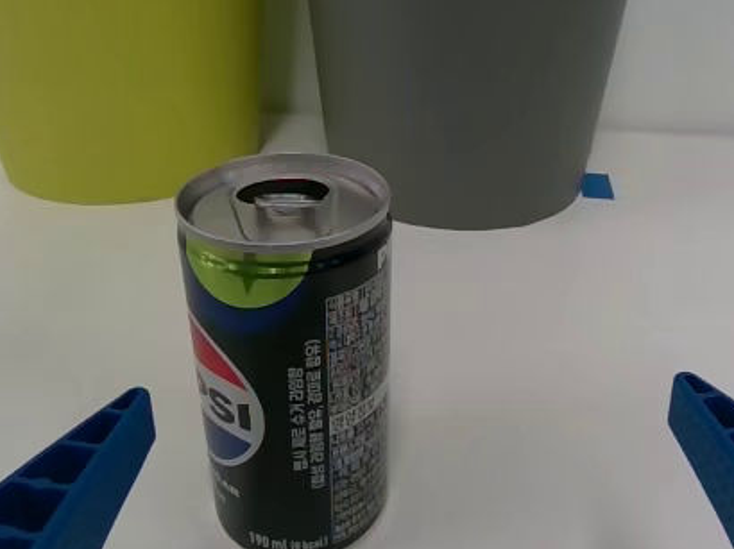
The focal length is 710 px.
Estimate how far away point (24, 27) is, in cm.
34.1
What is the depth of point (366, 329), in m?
0.169
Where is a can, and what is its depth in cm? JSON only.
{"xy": [285, 356], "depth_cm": 16.1}
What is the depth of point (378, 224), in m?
0.163
